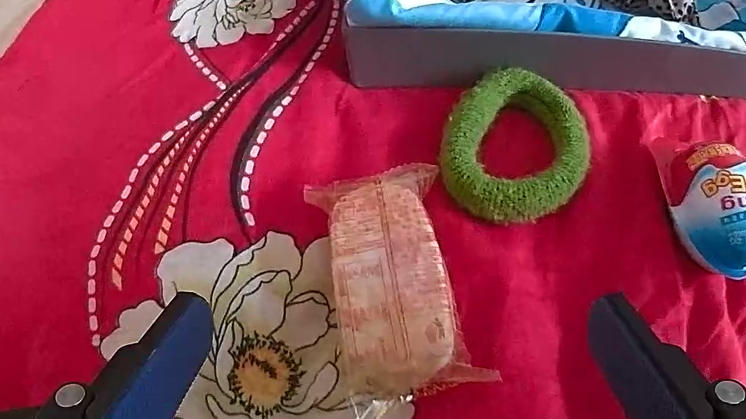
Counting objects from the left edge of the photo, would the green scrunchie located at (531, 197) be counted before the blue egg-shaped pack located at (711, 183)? yes
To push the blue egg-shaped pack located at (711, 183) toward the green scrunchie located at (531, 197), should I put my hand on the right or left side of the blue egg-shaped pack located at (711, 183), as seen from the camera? right
